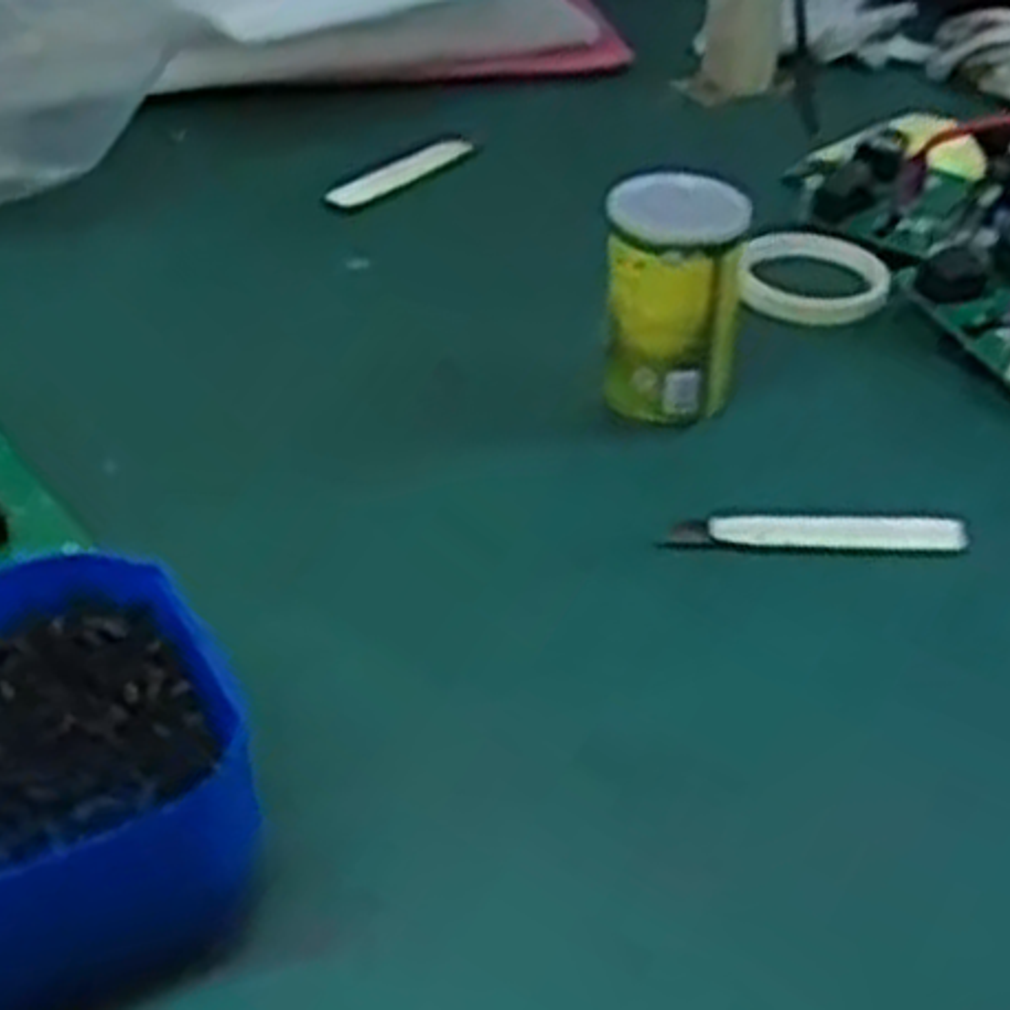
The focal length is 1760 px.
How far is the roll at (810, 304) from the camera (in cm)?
100.0
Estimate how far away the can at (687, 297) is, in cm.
85.6
